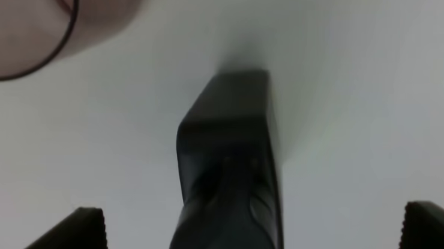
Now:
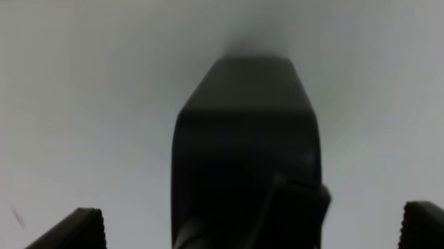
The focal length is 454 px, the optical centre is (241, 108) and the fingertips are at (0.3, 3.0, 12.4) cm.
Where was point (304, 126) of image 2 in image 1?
[259, 124]
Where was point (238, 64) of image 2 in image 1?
[227, 79]
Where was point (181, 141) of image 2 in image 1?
[182, 145]
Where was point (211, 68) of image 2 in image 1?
[206, 85]
